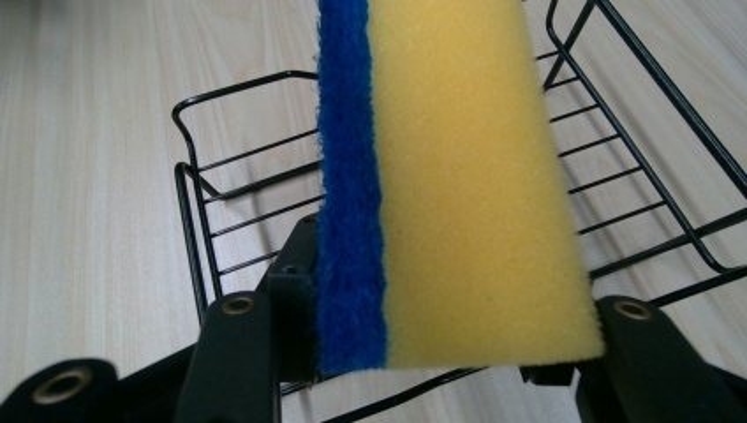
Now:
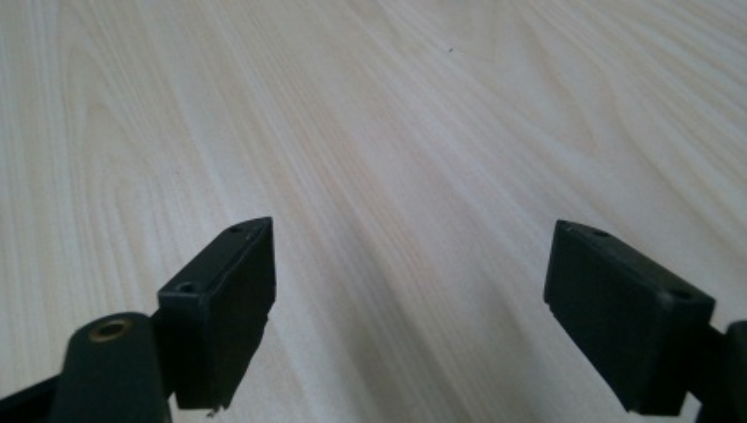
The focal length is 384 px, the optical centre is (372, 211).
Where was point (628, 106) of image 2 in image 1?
out of view
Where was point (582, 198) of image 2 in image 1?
out of view
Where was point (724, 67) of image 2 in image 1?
out of view
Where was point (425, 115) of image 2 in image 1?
out of view
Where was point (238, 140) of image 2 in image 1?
out of view
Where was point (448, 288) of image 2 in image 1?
out of view
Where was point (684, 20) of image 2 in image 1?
out of view
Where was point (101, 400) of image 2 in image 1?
on the gripper
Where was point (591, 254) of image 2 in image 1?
on the gripper
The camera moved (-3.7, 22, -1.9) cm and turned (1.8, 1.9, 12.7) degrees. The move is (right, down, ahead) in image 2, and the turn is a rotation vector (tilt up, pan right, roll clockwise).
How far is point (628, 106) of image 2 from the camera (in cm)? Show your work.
Match in image 1: out of view, so can't triangulate
Estimated depth ≈ 14.8 cm
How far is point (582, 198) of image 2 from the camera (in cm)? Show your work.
Match in image 1: out of view, so can't triangulate
Estimated depth ≈ 13.7 cm
